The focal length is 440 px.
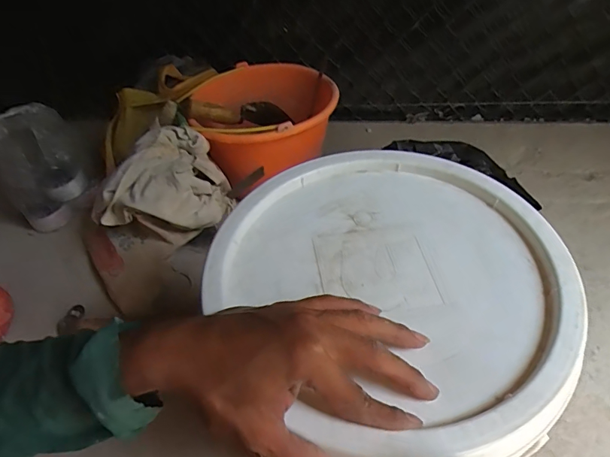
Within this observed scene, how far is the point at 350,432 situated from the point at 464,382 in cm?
9.1

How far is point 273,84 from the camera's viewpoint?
3.224 ft

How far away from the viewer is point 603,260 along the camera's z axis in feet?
2.714

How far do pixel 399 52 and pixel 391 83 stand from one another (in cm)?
10.7

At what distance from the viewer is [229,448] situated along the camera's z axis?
0.631m

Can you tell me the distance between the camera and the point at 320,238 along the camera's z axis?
0.410m

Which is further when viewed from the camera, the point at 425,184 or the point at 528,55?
the point at 528,55

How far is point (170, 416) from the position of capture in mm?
657

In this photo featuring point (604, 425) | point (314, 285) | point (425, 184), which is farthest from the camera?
point (604, 425)

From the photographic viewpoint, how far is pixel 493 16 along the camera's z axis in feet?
3.438

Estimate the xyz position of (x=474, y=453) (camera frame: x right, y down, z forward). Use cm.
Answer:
(10.3, 13.8, 27.0)

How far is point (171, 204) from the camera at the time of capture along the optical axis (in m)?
0.751

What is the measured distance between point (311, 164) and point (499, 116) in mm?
950

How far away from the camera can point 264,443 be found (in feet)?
0.859

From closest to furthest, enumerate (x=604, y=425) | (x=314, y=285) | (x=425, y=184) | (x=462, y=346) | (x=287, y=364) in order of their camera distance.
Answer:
(x=287, y=364) < (x=462, y=346) < (x=314, y=285) < (x=425, y=184) < (x=604, y=425)

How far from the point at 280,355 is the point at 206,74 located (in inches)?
32.24

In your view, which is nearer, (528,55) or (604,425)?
(604,425)

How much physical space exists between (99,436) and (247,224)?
205 millimetres

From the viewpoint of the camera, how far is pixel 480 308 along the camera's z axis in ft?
1.159

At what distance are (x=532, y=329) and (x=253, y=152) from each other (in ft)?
2.009

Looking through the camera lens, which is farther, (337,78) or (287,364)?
(337,78)

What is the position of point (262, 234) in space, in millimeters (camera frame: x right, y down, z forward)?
(-39, 6, 408)

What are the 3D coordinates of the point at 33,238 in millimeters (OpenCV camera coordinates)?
(-565, 21, 921)
